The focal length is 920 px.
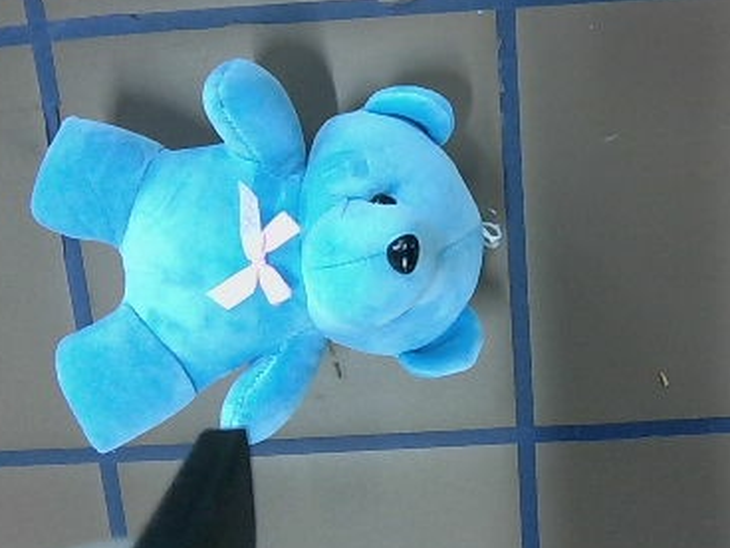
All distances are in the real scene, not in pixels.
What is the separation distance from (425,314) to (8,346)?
0.788 feet

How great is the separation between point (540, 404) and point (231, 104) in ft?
0.742

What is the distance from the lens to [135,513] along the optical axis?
0.535m

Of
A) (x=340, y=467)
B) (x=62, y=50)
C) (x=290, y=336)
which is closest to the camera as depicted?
(x=290, y=336)

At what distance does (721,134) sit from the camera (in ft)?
1.467

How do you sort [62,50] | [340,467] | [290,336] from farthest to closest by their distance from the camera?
[340,467], [62,50], [290,336]

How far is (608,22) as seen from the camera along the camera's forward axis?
0.442m

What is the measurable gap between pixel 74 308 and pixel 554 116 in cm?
27.4

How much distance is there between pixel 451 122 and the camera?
0.445 meters

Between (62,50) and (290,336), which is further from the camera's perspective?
(62,50)

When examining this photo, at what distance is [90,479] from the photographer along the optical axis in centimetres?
53.3

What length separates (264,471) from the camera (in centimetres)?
51.8

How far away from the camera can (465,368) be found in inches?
19.35

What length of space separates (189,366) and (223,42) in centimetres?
16.2

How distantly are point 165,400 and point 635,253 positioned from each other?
244 mm

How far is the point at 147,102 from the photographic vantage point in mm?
478

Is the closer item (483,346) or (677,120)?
(677,120)

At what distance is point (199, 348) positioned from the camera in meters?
0.443

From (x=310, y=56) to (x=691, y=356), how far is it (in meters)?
0.252

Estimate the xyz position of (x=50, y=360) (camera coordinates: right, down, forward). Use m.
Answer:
(-0.169, 0.046, 0.519)

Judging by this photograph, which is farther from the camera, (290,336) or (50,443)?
(50,443)

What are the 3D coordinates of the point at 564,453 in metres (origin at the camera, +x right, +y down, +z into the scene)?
(0.108, 0.097, 0.496)

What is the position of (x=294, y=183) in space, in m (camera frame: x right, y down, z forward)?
(-0.033, -0.043, 0.436)
